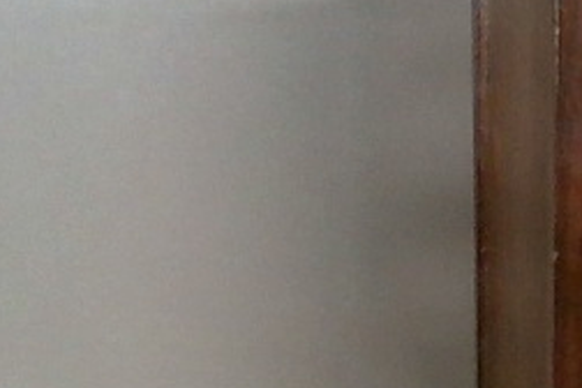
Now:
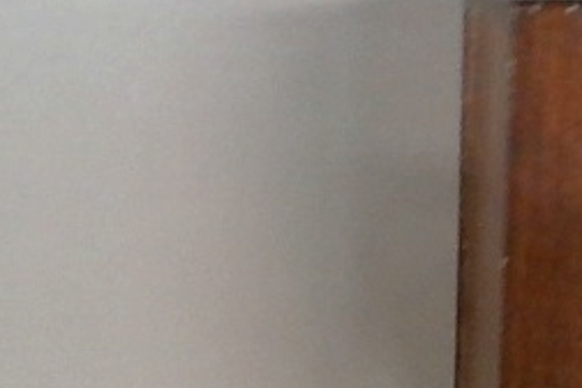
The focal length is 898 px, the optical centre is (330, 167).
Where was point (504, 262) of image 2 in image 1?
[555, 255]
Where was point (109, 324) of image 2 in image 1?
[101, 352]
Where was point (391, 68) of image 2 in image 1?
[397, 61]
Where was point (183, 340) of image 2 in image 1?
[182, 365]
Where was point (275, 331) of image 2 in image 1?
[282, 351]
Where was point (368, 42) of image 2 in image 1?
[372, 34]
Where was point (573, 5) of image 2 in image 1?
out of view
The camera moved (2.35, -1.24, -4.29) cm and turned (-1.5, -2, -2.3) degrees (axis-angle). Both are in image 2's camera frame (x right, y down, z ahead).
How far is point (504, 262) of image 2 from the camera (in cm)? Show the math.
Match in image 1: (555, 255)
Lens distortion: small
Without the rotation = (555, 255) rotated by (1.5, 2, 2.3) degrees = (585, 242)
Shift in x = 585 − 504 = 81 px
Pixels from centre = 585 − 330 = 255 px
Depth = (focal length × move right − pixels from centre × move ahead) / shift = (898 × 2.35 − 255 × (-4.29)) / 81 = (2110.3 − (-1093.95)) / 81 = 3204.25 / 81 = 39.6 cm
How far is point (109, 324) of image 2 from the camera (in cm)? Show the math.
Match in image 1: (101, 352)
Lens distortion: small
Without the rotation = (101, 352) rotated by (1.5, 2, 2.3) degrees = (128, 318)
Shift in x = 128 − 109 = 19 px
Pixels from centre = 128 − 330 = -202 px
Depth = (focal length × move right − pixels from centre × move ahead) / shift = (898 × 2.35 − (-202) × (-4.29)) / 19 = (2110.3 − 866.58) / 19 = 1243.72 / 19 = 65.5 cm
